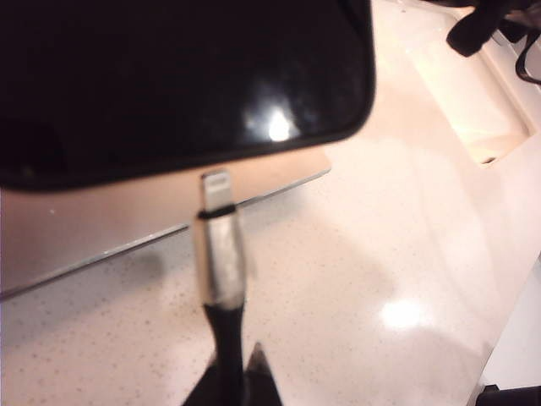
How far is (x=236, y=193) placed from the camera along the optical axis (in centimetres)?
21.1

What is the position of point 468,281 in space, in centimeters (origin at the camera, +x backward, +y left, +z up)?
(-36.6, -18.1, -7.3)

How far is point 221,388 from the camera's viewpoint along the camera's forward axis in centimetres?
7.9

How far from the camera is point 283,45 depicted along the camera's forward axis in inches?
2.82

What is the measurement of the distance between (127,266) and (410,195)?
277mm

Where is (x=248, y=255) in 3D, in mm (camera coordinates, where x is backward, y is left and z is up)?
(-222, 17, -30)

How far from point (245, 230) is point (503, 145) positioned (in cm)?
62.4

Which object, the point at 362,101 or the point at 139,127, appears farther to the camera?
the point at 362,101

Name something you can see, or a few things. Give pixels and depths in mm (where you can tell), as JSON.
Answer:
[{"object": "phone", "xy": [169, 76], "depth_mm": 60}, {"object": "charging cable", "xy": [218, 253]}]

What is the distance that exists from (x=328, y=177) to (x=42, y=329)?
21.3 centimetres

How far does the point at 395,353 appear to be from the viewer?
0.858 ft

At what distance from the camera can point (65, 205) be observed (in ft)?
0.510

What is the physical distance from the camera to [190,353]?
17.8 centimetres

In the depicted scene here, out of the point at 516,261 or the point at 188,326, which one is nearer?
the point at 188,326

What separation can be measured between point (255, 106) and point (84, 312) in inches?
5.22

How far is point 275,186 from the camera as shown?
0.760ft

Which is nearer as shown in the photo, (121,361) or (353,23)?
(353,23)

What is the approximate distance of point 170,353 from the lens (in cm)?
17.3
